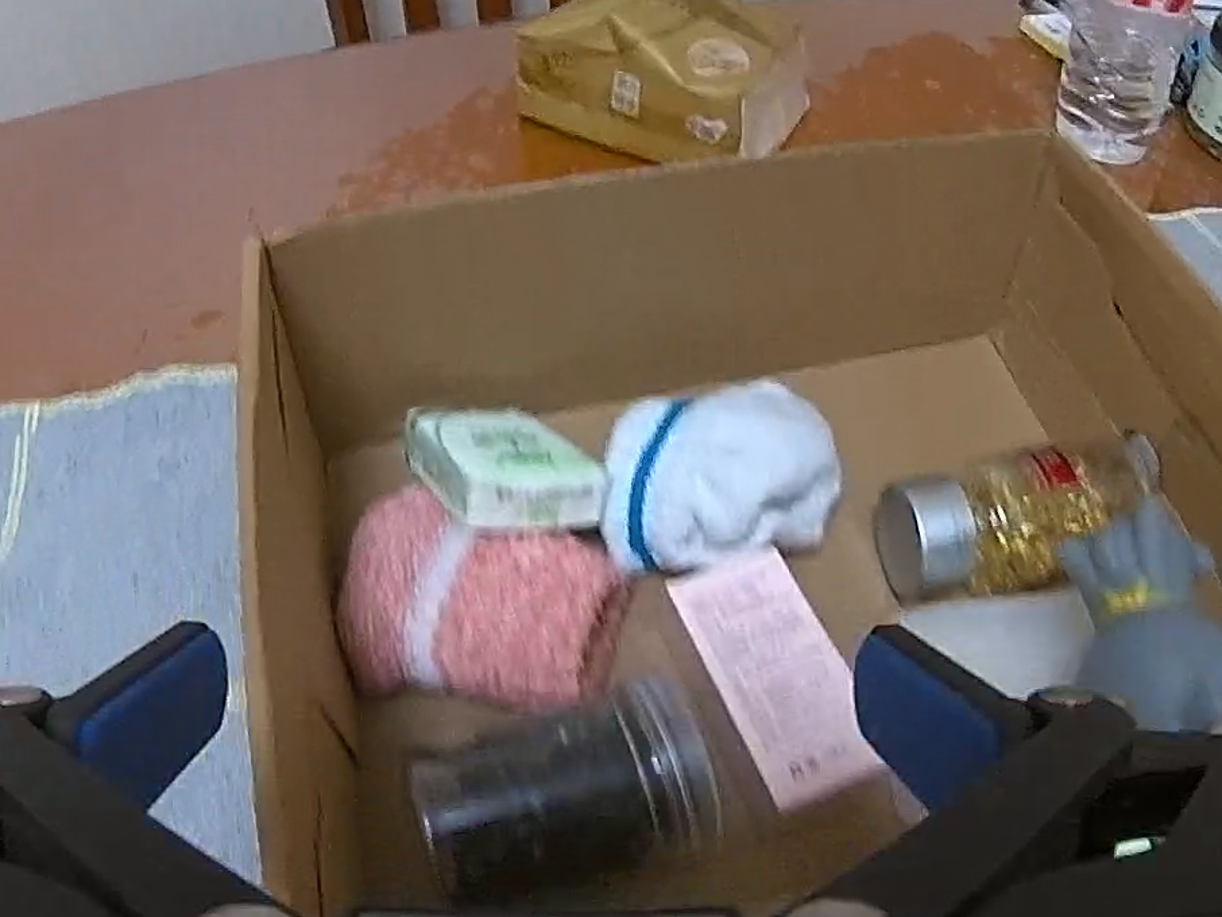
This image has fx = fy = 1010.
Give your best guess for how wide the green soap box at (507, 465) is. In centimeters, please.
6.4
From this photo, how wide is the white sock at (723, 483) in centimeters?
7.7
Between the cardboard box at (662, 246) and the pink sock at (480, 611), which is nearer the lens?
pink sock
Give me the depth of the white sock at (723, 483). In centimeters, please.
29.7
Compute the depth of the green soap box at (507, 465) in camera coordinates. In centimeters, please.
29.8
